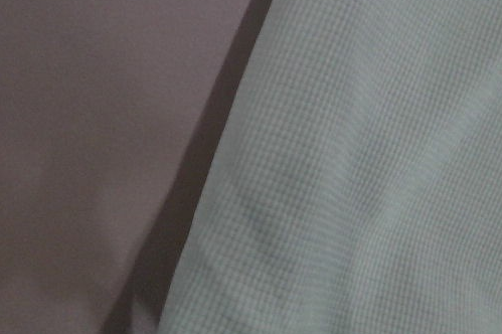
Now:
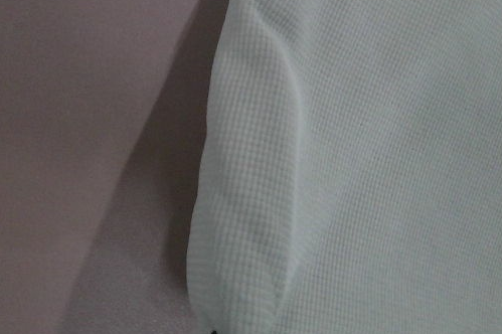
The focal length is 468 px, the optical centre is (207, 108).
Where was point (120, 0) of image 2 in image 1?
[181, 1]
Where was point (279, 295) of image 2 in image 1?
out of view
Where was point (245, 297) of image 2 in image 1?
out of view
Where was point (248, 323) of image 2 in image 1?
out of view
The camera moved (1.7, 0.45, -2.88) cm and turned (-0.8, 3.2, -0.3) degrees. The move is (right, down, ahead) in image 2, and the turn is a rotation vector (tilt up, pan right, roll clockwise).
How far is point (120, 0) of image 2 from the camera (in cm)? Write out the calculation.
Match in image 1: (181, 1)
Lens distortion: small
Without the rotation = (181, 1) rotated by (0.8, -3.2, 0.3) degrees = (155, -7)
Shift in x = 155 − 120 = 35 px
Pixels from centre = 155 − 207 = -52 px
Depth = (focal length × move right − pixels from centre × move ahead) / shift = (468 × 1.7 − (-52) × (-2.88)) / 35 = (795.6 − 149.76) / 35 = 645.84 / 35 = 18.5 cm
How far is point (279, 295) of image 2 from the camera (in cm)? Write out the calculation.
Match in image 1: out of view, so can't triangulate
Depth by eye ≈ 14.6 cm
